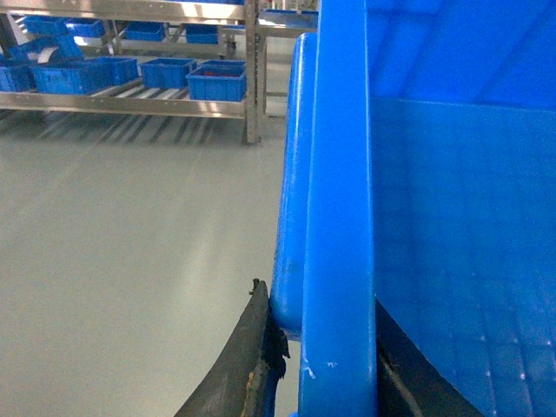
### For this image, determine the depth of the spot at pixel (512,181).
27.1 centimetres

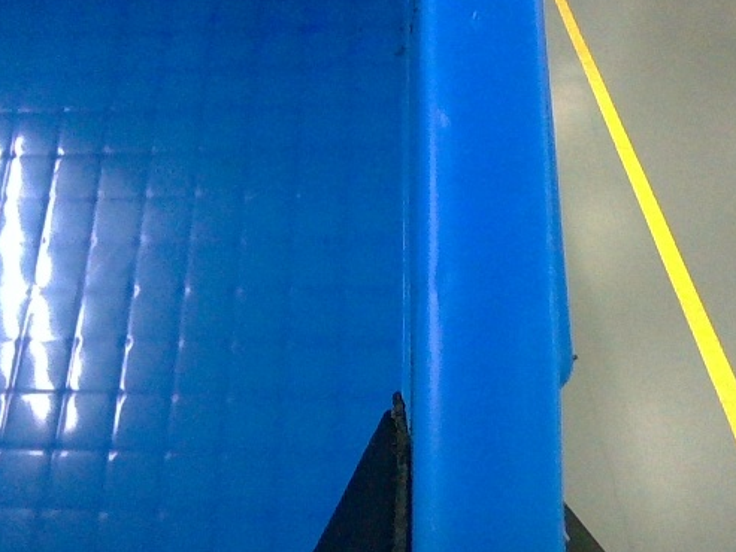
### For this image, determine the depth of the spot at pixel (299,376).
22.3 centimetres

